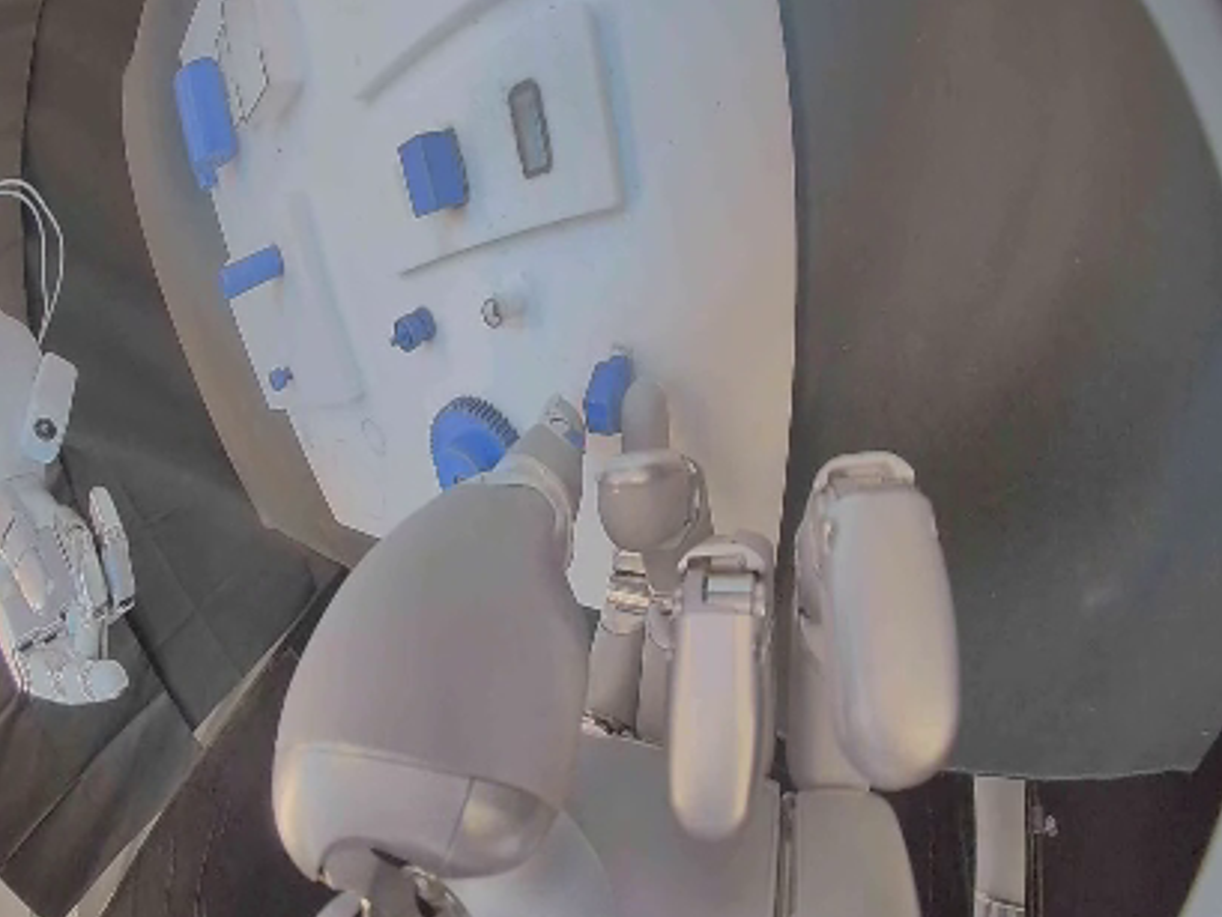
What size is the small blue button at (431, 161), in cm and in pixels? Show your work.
Physical size ≈ 2.3 cm
Opposite edges: (424, 133), (443, 208)
Size in the image = √((443 - 424)² + (208 - 133)²) = 77 px
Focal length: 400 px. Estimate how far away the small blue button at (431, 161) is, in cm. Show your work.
Depth = focal length × physical size / size in the image = 400 × 2.3 / 77 = 11.9 cm
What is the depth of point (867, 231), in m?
0.09
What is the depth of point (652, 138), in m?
0.10
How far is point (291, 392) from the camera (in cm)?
26.6
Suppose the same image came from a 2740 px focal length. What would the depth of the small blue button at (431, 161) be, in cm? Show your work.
Depth = focal length × physical size / size in the image = 2740 × 2.3 / 77 = 81.8 cm
